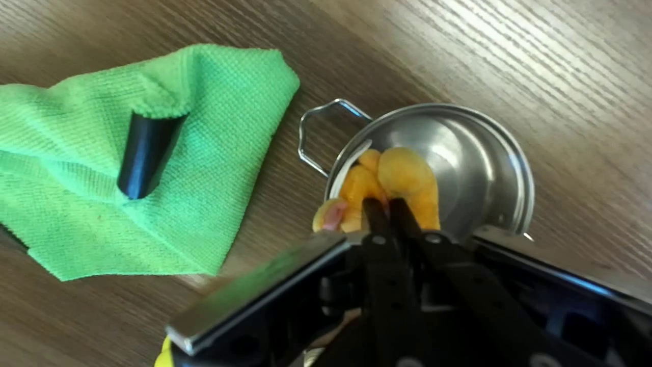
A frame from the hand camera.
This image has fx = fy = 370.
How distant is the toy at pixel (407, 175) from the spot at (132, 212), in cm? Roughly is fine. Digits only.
13

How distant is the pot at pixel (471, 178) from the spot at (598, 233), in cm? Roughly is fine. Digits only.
8

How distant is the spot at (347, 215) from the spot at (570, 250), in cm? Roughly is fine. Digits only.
15

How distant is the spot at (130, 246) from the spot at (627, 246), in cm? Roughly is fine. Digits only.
29

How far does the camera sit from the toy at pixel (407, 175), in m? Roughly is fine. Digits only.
0.16

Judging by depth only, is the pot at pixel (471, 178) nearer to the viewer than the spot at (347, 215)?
No

